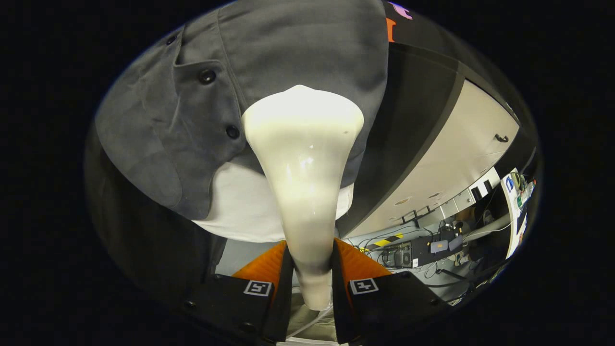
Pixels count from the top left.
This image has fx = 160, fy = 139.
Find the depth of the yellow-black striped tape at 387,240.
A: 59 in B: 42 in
B: 42 in
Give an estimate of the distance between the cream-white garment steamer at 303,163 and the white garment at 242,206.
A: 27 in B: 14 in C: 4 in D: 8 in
D: 8 in
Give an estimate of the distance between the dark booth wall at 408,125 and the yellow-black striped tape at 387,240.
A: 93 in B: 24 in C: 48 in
C: 48 in
